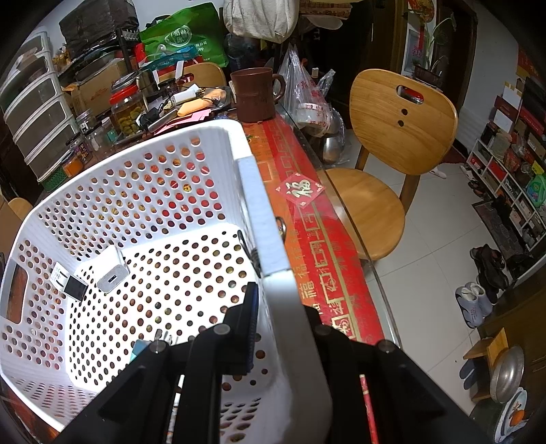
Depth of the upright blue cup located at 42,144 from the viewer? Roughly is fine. Not in this picture.
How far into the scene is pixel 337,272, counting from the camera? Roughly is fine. 21 cm.
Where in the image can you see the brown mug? 254,95
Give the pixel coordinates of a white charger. 113,273
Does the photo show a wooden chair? Yes.
